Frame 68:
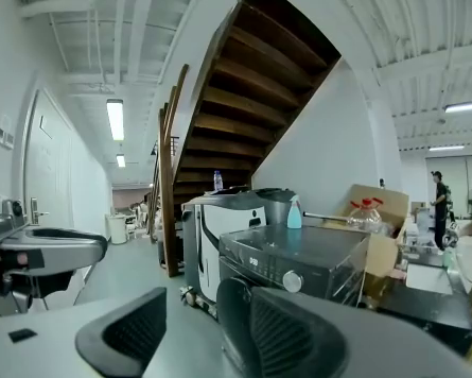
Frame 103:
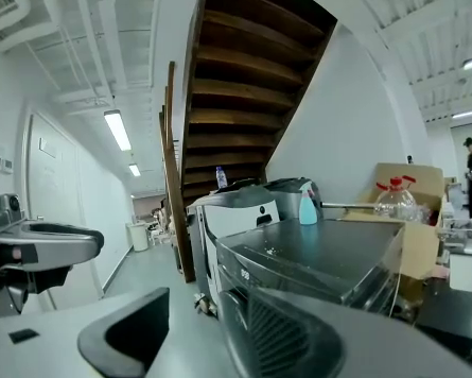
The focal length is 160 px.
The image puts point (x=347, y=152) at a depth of 143.8 centimeters.
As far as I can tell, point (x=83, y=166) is 164.8 centimeters from the camera.
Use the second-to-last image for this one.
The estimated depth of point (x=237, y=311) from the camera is 60.3 centimeters.
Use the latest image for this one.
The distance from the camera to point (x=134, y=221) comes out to 390.3 centimeters.
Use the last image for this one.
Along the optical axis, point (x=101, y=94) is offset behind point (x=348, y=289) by 100.7 centimeters.
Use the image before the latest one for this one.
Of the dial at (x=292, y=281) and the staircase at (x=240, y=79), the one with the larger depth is the staircase.
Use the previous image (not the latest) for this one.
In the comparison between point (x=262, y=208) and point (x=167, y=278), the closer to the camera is point (x=262, y=208).
